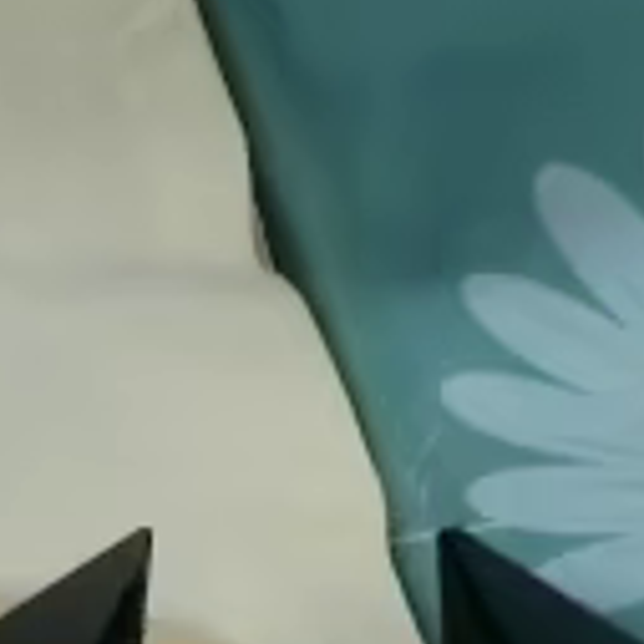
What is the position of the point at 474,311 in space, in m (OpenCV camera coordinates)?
(0.024, -0.002, 0.186)

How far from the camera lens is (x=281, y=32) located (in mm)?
181

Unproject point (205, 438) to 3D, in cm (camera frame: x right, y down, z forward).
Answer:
(-2.3, 2.3, 22.9)

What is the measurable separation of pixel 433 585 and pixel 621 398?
0.059 m

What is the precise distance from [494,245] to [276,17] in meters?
0.049

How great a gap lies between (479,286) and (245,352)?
5.1cm

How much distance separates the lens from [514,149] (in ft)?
0.558

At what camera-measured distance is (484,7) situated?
163 mm

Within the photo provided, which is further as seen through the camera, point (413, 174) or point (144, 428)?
point (144, 428)

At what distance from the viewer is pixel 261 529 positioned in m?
0.233

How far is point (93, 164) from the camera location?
211mm

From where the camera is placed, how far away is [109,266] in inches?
8.71

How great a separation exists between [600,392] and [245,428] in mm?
72

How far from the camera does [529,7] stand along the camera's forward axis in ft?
0.527

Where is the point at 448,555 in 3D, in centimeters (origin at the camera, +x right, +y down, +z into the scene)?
(2.0, 3.8, 18.8)

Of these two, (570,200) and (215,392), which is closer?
(570,200)

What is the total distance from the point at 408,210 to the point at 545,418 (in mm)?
40

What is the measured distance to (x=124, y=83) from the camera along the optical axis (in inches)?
7.86

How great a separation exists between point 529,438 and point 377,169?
0.051 metres

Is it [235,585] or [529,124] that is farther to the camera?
[235,585]

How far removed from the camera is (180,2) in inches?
7.36
